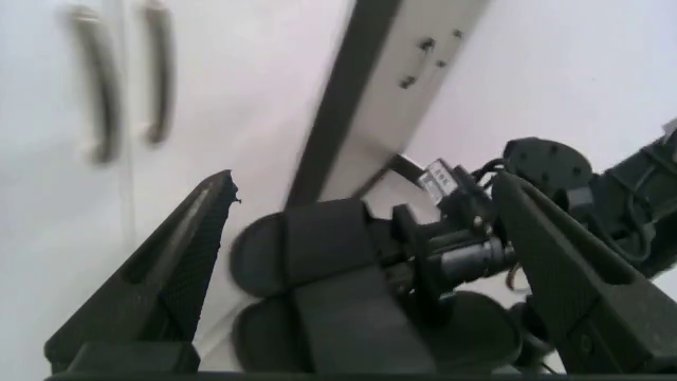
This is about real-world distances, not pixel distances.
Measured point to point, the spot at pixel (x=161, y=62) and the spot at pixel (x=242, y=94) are 121 mm apart.
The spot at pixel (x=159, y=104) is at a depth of 289 mm.
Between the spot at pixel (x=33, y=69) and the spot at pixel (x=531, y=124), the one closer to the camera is the spot at pixel (x=33, y=69).
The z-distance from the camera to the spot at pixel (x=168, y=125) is 307 mm.
